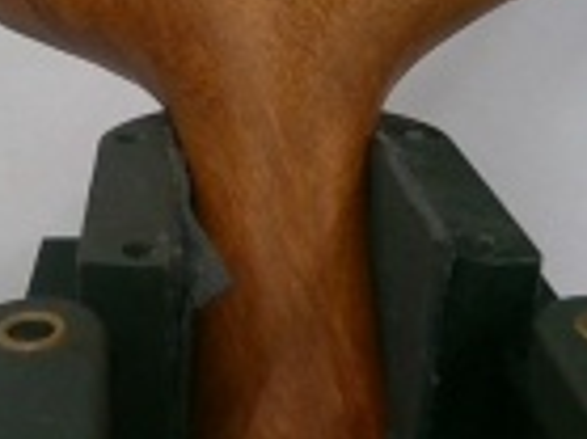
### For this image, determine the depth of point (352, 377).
Roughly 82 mm.

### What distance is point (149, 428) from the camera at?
Roughly 70 mm.

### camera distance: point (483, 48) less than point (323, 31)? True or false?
False.

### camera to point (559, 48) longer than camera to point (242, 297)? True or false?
True.

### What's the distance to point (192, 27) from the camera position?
Roughly 87 mm.

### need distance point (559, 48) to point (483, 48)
Roughly 19 mm.

